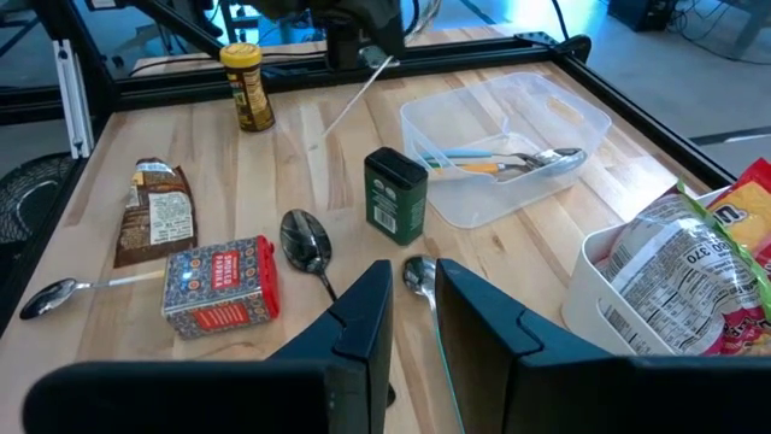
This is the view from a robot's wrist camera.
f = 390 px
How far left/right must the TCP travel to sit in line with the brown packet, in centimetres? A rough figure will do. Digits only. Positive means right. -24
Could you estimate how far the brown packet is from the camera, in centimetres? A rough figure will do. Digits only. 40
